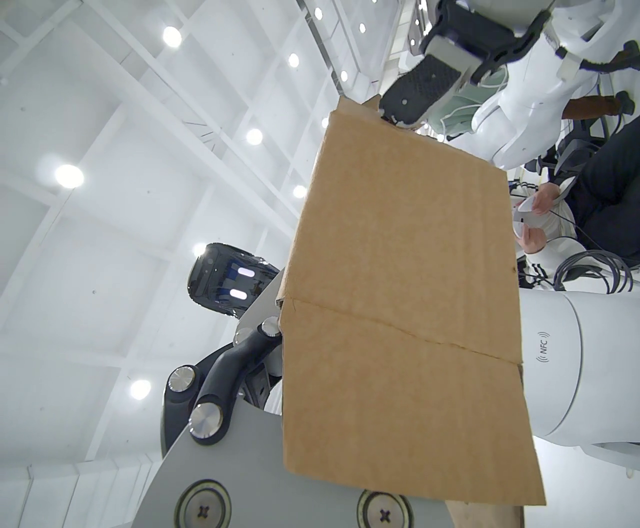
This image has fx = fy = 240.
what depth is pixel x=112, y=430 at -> about 4.12 meters
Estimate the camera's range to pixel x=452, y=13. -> about 0.09 meters
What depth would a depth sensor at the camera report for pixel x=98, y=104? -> about 3.29 meters
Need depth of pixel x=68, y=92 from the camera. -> about 3.01 meters
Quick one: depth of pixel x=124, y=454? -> about 4.29 meters
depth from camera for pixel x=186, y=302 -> about 4.67 meters
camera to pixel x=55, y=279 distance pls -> about 3.33 meters
